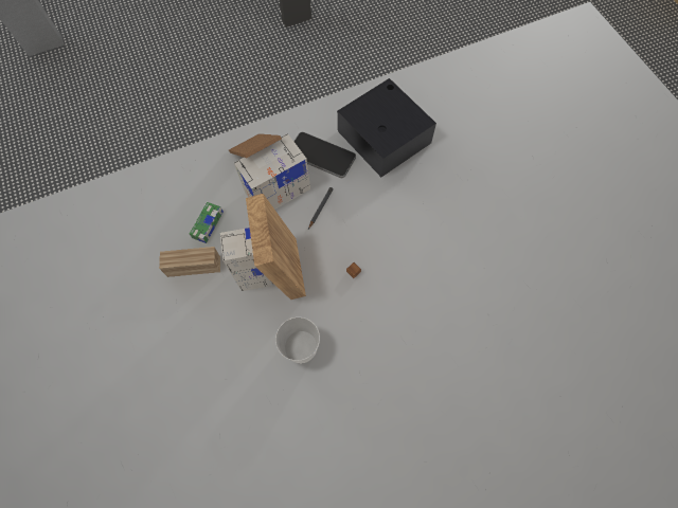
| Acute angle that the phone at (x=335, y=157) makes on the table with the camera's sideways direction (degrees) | 27 |
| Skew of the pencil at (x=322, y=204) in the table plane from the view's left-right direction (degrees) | 64 |
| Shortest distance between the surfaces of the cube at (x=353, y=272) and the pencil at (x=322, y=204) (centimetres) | 12 |
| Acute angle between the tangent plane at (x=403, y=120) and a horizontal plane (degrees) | 0 |
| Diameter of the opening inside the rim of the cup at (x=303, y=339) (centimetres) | 8 |
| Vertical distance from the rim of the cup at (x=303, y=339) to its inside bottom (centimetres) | 7 |
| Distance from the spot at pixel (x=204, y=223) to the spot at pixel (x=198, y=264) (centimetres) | 10 |
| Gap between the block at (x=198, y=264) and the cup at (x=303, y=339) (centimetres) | 19 |
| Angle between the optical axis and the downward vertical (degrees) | 23 |
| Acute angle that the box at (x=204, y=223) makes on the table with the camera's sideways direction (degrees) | 69 |
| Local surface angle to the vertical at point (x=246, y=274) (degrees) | 0 |
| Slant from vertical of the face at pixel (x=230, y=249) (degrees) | 90 |
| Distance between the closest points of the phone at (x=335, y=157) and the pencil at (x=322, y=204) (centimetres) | 3 |
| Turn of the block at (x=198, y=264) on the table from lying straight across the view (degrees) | 5 |
